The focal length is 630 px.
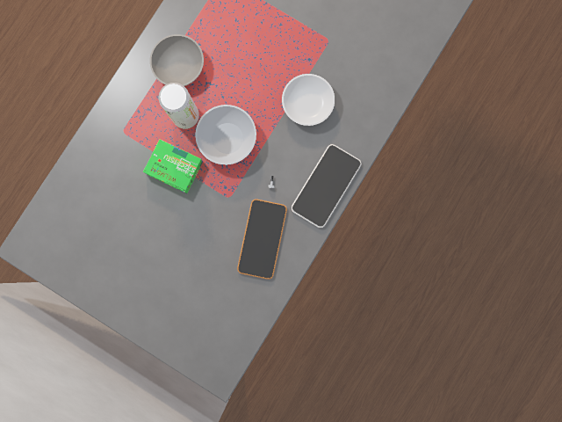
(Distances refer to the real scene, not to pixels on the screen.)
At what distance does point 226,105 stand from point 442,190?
44.24 inches

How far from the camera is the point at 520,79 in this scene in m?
2.14

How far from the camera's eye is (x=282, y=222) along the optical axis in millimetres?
1197

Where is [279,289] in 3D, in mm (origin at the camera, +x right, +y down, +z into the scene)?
(-2, 149, 1192)

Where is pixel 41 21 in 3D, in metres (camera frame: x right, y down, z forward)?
(-0.827, -0.654, 2.180)

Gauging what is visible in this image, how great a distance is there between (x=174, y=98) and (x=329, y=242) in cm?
109.8

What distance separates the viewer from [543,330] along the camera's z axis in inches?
80.91

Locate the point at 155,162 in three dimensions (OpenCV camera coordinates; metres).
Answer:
(-0.236, -0.092, 1.191)

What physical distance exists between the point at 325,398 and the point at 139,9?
145.7cm

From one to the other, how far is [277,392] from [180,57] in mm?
1217

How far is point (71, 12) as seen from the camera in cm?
218.2

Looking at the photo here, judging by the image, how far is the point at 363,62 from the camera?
4.050ft

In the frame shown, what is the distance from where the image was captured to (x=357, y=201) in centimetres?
210.4

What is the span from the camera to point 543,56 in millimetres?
2146

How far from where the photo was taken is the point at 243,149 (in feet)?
3.96

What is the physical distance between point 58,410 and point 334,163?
640 mm

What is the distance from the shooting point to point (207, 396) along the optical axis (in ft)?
4.77

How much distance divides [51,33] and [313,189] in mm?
1415
